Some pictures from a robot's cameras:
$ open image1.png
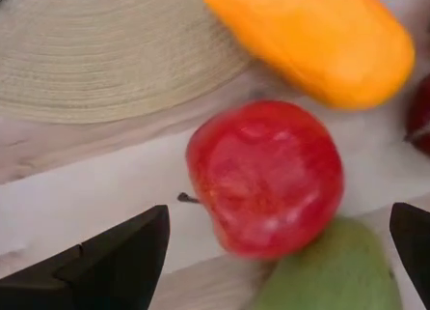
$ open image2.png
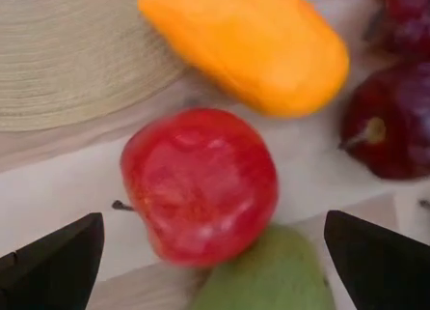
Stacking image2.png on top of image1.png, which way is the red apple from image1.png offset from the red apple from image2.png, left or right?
right
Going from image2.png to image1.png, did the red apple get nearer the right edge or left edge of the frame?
right edge
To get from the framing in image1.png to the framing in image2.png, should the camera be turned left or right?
right
